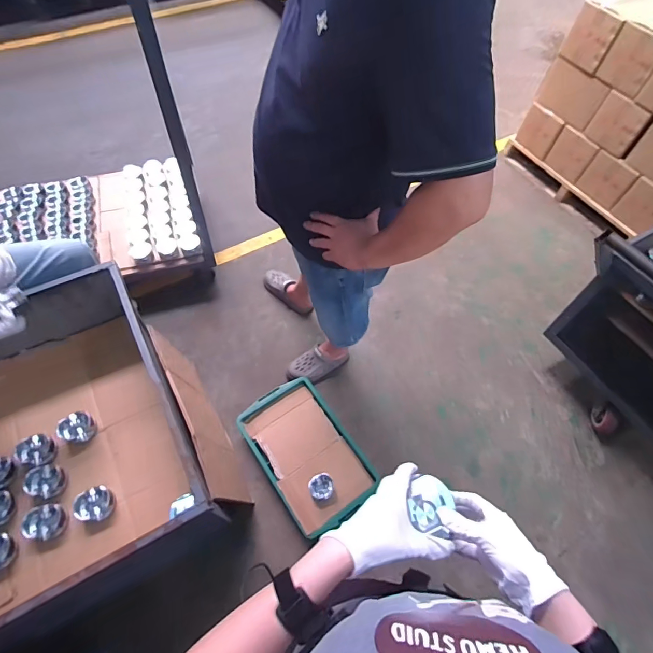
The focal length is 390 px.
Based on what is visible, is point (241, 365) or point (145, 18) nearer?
point (145, 18)

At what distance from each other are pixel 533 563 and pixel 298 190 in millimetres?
737

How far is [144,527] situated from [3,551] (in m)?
0.302

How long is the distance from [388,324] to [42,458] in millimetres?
1365

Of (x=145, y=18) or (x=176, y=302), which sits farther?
(x=176, y=302)

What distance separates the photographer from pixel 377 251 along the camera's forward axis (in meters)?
0.735

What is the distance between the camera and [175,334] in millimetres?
1707

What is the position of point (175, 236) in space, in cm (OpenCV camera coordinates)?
(-66.9, -40.0, 173.6)

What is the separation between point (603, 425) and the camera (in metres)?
1.495

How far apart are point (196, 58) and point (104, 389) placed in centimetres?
216.3

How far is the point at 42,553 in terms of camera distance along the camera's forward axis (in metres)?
0.941

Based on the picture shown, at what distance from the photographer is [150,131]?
228.9cm

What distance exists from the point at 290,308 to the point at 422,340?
62.2 centimetres

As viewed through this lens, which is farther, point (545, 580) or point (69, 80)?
point (69, 80)

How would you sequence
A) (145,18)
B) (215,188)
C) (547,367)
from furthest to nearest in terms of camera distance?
(215,188) > (547,367) > (145,18)

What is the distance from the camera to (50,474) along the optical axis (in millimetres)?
1029

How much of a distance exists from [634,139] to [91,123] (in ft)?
9.093

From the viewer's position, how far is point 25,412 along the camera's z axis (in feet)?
3.966

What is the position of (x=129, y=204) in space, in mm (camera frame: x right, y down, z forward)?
(-915, -564, 1821)

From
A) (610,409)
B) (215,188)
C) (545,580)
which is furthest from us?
(215,188)

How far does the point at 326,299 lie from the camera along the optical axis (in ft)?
3.601

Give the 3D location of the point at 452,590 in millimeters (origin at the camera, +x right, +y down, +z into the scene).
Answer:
(222, 466, 693)

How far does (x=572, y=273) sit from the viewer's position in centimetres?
185.2
